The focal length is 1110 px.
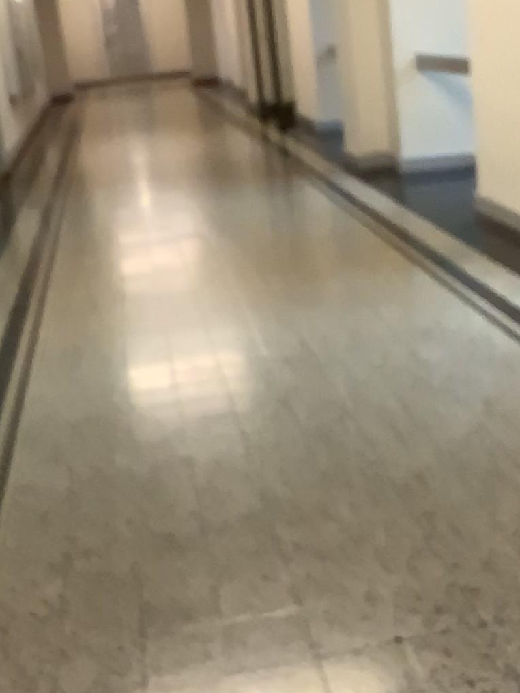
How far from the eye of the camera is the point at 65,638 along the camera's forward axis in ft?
9.24

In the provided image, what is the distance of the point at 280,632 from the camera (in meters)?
2.74

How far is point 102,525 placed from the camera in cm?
339

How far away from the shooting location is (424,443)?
12.2 ft

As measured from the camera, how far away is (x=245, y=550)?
124 inches

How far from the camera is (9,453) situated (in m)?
4.00

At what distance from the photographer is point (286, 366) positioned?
4.56m
